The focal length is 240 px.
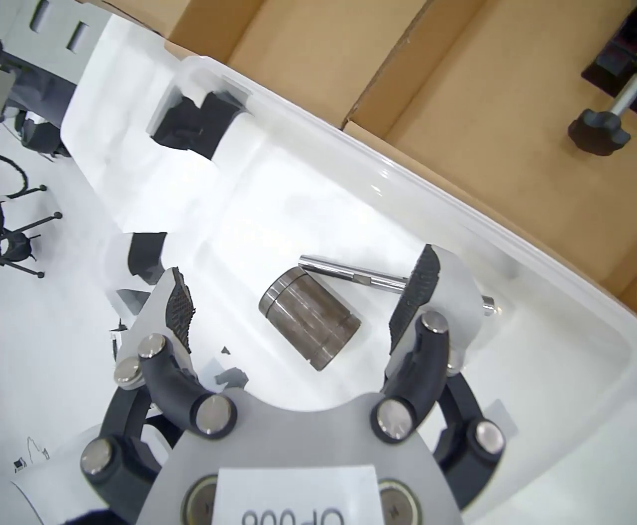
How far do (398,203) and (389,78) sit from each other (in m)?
0.091

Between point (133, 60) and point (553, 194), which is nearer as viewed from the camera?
point (553, 194)

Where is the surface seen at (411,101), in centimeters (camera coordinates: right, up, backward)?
(8.7, 13.3, -19.6)

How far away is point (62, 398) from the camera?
5.978 feet

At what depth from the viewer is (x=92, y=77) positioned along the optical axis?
0.374 meters

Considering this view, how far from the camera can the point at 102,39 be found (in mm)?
366

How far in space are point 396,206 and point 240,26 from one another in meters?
0.268

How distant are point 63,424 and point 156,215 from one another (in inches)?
112.47

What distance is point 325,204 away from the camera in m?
0.222

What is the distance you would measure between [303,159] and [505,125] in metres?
0.169

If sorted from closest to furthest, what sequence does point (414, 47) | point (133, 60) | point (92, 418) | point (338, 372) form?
1. point (414, 47)
2. point (338, 372)
3. point (133, 60)
4. point (92, 418)

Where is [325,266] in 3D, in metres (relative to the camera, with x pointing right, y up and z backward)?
(0.013, -0.009, -0.216)

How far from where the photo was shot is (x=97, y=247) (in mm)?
1565

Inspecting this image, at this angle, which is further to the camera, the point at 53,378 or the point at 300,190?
the point at 53,378

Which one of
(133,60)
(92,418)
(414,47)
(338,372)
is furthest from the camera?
(92,418)

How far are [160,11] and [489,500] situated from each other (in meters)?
0.548

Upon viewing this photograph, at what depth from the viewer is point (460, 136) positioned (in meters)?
0.181

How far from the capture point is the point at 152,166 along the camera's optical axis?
316mm

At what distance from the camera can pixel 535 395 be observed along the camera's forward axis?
0.533 feet

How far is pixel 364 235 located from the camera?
0.684 ft

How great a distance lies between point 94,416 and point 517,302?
2.514 m

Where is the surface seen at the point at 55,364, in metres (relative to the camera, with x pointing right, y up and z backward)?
(-2.151, -0.911, -1.839)

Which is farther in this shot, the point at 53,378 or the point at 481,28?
the point at 53,378
